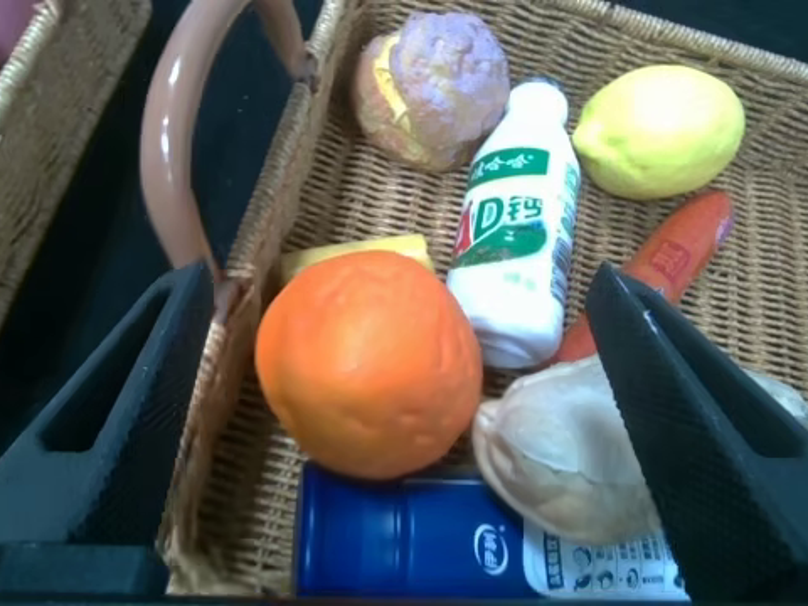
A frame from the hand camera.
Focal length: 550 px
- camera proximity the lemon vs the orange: The orange
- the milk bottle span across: 0.048 m
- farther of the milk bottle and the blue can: The milk bottle
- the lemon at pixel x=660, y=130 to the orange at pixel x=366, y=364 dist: 0.199 m
